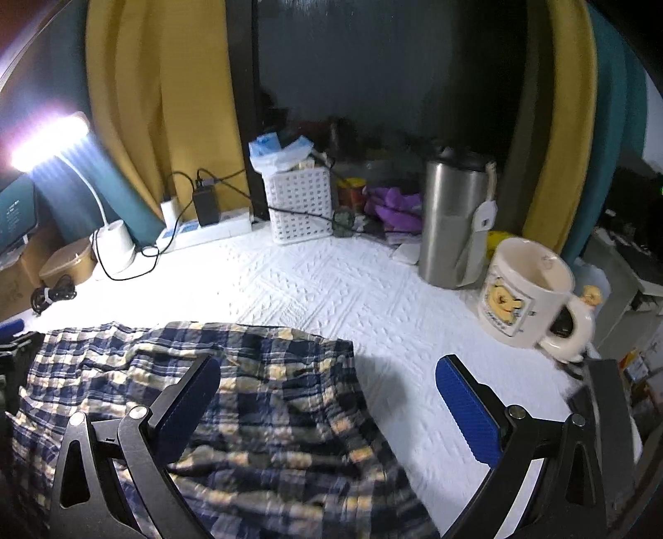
Seen from the camera, the surface at <429, 301> lies at a depth of 28.2 cm.
Seen from the camera, the surface at <397, 300> lies at a depth of 28.8 cm.
Seen from the camera, the surface at <415, 403> lies at a depth of 19.1 cm.
Seen from the camera, the surface at <206, 346> lies at a depth of 21.9 cm.
Seen from the camera, the surface at <475, 178> lies at a depth of 19.7 cm.
Seen from the camera, the surface at <433, 90> lies at a depth of 36.9 cm.
